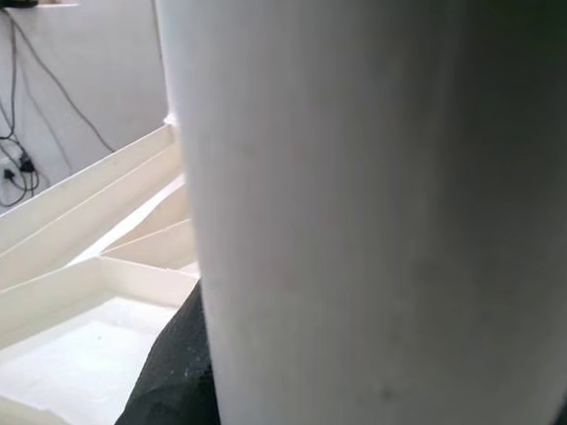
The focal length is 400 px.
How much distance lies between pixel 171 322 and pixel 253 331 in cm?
2.2

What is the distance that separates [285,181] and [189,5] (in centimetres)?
2.4

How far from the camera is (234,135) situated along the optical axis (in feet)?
0.169

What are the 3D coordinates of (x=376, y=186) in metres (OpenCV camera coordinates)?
(0.011, -0.003, 0.047)

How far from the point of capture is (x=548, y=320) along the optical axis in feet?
0.184

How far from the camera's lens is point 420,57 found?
0.042m

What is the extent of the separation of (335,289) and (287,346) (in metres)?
0.013

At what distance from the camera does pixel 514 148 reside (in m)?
0.045

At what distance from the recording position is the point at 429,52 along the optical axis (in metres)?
0.042

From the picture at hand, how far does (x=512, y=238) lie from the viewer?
0.049m

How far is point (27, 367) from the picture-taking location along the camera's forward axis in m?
0.247

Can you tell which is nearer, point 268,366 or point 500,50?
point 500,50

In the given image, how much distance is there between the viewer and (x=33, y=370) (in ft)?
0.802

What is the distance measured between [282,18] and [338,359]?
1.81 inches

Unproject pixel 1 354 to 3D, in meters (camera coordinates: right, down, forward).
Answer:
(-0.177, 0.089, 0.256)

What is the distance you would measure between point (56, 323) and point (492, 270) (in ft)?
1.015

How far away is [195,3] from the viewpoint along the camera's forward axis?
0.047 meters

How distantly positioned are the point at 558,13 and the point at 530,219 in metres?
0.023

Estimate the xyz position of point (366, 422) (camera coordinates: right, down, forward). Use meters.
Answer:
(0.013, 0.032, 0.061)
